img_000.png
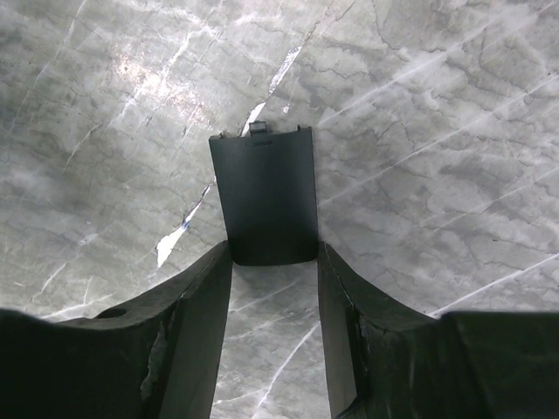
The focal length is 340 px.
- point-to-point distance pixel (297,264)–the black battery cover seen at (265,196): 38 mm
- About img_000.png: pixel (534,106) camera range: 124 mm
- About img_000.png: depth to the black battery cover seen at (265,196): 135 mm
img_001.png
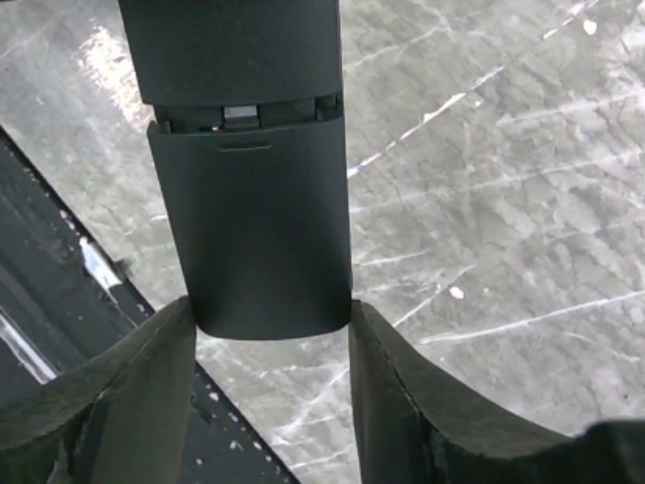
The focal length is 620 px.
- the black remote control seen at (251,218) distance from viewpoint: 130 mm
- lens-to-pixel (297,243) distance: 134 mm
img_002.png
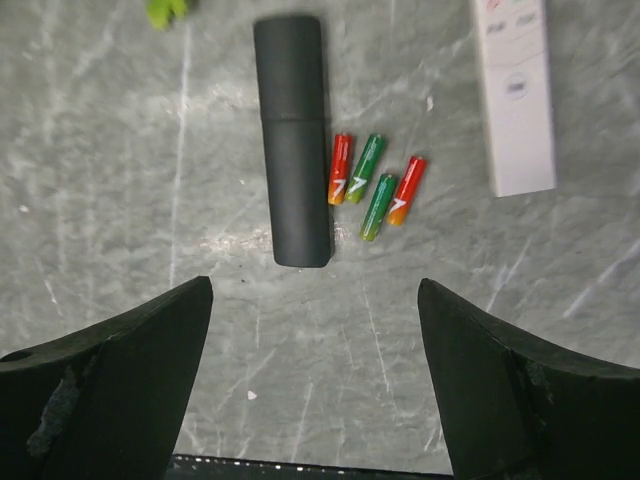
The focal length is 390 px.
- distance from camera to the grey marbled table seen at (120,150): 282 mm
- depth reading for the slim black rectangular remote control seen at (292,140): 233 mm
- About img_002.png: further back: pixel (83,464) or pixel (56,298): pixel (56,298)
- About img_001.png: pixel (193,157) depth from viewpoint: 121 mm
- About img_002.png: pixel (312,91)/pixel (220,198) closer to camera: pixel (312,91)
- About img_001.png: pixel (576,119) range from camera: 304 mm
